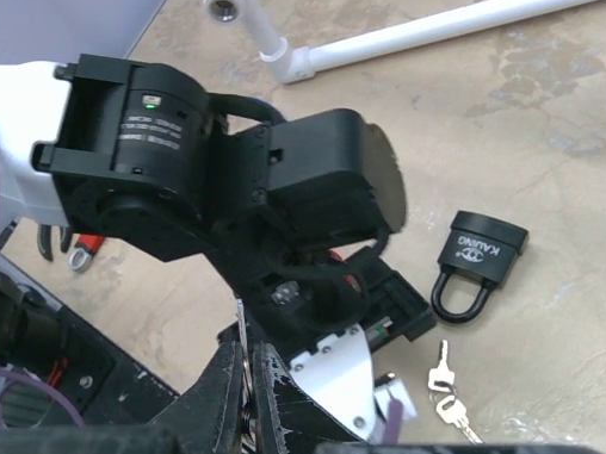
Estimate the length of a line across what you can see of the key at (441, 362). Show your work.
True size: about 4.0 cm
Endpoints: (441, 340), (441, 391)
Apparent size = 391 - 340 = 51 px
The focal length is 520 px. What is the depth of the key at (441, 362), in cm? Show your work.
Distance = focal length * true size / apparent size = 520 * 4.0 / 51 = 40.8 cm
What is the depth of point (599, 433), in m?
0.345
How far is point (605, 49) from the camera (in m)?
0.443
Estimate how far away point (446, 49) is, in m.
0.520
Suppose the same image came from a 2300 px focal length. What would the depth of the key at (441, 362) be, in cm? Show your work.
Distance = focal length * true size / apparent size = 2300 * 4.0 / 51 = 180.4 cm
